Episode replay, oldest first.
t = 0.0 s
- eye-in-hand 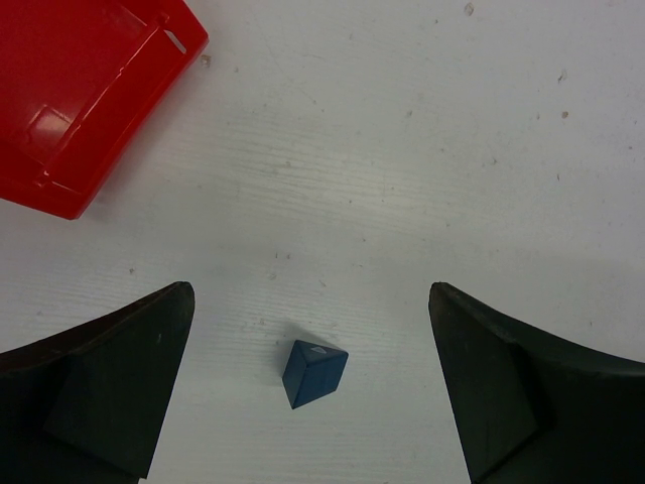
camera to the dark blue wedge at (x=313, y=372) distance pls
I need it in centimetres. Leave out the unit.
23.6
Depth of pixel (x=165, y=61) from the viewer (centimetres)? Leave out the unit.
19.2
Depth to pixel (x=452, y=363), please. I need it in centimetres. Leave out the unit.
12.6
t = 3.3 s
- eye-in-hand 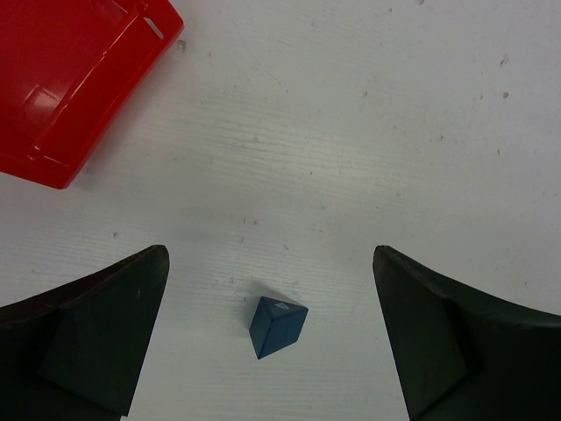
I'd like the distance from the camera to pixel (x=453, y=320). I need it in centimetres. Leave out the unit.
8.0
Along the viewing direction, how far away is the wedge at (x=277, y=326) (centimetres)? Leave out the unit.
22.9
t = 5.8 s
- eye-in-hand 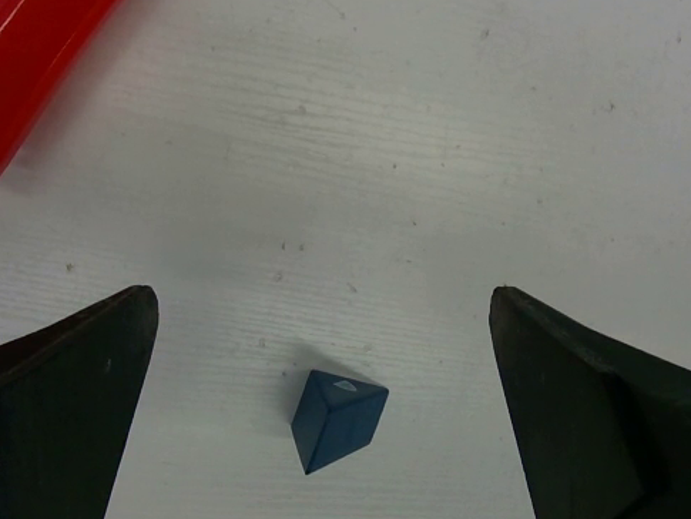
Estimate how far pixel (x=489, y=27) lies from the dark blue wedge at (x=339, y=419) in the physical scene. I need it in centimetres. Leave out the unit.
18.1
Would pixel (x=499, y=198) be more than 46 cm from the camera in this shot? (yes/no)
No
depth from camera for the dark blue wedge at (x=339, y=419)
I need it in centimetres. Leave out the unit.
22.8
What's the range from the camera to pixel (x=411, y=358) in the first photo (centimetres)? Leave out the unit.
29.0
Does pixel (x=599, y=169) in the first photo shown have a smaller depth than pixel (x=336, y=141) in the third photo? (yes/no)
No
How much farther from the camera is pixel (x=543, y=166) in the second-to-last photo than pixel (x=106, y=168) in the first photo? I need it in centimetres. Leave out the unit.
10.9
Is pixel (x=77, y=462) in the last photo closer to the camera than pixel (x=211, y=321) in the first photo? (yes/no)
Yes
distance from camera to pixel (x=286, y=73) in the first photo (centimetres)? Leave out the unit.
24.0
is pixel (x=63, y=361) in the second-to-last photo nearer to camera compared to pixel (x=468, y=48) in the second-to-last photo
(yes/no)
Yes
